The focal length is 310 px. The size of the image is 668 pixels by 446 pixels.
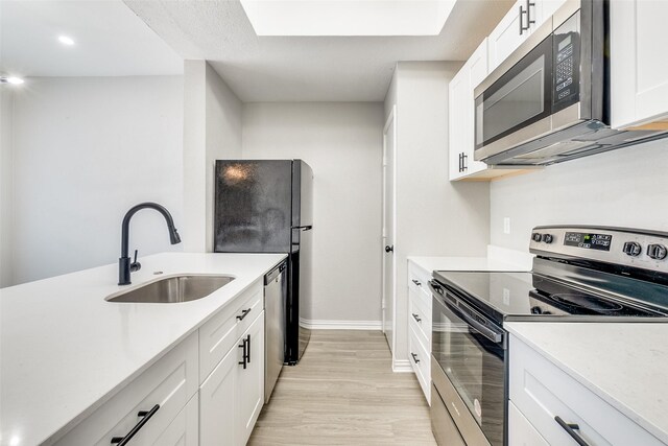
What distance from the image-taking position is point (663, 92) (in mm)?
802

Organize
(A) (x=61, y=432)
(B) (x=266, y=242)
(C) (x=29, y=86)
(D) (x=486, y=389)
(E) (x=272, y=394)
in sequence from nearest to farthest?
(A) (x=61, y=432), (D) (x=486, y=389), (E) (x=272, y=394), (B) (x=266, y=242), (C) (x=29, y=86)

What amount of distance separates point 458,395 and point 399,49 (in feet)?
7.24

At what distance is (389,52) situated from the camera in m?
2.30

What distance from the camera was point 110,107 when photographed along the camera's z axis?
3322 millimetres

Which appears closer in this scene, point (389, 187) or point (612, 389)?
point (612, 389)

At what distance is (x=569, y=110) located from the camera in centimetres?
104

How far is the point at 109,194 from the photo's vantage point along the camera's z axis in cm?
333

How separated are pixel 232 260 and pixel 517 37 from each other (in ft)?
6.77

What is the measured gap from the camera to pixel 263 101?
132 inches

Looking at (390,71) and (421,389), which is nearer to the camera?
(421,389)

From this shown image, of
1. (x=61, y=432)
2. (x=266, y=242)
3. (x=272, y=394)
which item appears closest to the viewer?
(x=61, y=432)

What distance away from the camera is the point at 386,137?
3.08m

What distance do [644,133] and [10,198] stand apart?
5095 millimetres

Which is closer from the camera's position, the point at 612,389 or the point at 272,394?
the point at 612,389

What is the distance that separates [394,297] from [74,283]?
6.63 ft

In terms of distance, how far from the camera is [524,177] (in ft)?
6.38

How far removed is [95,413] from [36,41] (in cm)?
354

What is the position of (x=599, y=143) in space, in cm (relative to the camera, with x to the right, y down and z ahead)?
(106, -32, 123)

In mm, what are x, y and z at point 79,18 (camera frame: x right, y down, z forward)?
(-1932, -1555, 2354)

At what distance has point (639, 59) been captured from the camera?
0.87m

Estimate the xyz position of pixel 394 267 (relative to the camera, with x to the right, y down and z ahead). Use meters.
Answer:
(0.49, 0.37, 2.52)

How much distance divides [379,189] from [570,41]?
7.71 feet
